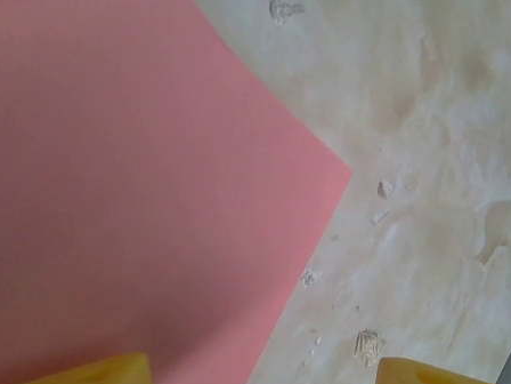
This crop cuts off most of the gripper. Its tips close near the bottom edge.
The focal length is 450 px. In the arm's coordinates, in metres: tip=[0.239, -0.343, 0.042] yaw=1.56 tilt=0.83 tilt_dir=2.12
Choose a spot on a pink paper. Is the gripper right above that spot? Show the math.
Pink paper: at (114, 194)
Going straight down, the gripper lands at: (191, 344)
Gap right in the image ≈ -0.019 m
Gap up in the image ≈ 0.038 m
Image right, in the arm's axes = (cos(yaw), sin(yaw)) = (cos(1.56), sin(1.56)) = (0.011, 1.000)
Image up, in the arm's axes = (-sin(yaw), cos(yaw)) = (-1.000, 0.011)
Move = gap right · image right + gap up · image up = -0.019 · (0.011, 1.000) + 0.038 · (-1.000, 0.011) = (-0.038, -0.019) m
New position = tip + move = (0.239, -0.343) + (-0.038, -0.019) = (0.201, -0.362) m
Length of the move = √((-0.038)² + (-0.019)²) = 0.042 m
Lined up (within 0.02 m)? 0.042 ≥ 0.02, so no
